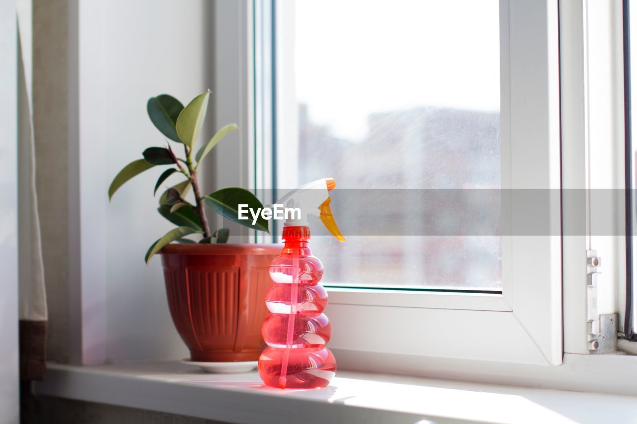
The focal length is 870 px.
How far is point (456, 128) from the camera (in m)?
1.060
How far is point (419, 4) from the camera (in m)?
1.096
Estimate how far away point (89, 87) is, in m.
1.135
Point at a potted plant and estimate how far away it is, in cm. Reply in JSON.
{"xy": [207, 263], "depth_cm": 103.7}
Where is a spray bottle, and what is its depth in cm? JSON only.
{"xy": [298, 298], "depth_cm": 96.3}
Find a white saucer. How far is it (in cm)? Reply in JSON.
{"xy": [223, 366], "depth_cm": 105.3}
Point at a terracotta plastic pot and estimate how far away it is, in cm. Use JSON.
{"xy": [218, 297], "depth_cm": 104.0}
